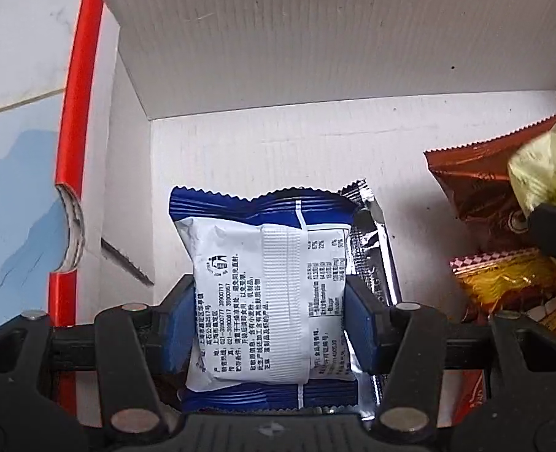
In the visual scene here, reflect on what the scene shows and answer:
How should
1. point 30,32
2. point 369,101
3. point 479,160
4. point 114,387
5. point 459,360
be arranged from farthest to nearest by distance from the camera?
point 30,32, point 369,101, point 479,160, point 459,360, point 114,387

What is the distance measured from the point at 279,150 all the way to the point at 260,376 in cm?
14.2

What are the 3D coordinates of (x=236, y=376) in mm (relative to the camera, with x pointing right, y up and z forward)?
(-13, -49, 143)

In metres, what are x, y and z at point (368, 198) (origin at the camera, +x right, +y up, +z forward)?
(0.046, 0.013, 0.230)

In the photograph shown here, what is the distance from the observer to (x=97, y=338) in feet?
0.289

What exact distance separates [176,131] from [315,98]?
8.2cm

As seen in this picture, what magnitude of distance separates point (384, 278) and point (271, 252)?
0.083m

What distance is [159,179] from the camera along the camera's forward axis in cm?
24.8

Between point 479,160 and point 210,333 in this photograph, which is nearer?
point 210,333

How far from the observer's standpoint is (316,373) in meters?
0.146

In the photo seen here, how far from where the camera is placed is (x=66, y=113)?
13.9cm

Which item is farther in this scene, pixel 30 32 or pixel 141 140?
pixel 30 32

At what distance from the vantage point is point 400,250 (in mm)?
234

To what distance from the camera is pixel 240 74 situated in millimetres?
230

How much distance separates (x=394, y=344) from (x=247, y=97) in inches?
7.18

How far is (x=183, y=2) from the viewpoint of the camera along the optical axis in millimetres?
180

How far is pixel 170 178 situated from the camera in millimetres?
248

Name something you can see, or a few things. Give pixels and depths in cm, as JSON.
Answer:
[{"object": "white cardboard box", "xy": [337, 31], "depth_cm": 20.8}, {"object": "brown packet", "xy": [466, 184], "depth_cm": 18.8}, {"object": "silver packet", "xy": [374, 252], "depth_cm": 21.2}, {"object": "blue-and-white snack packet", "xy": [270, 282], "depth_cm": 14.6}]
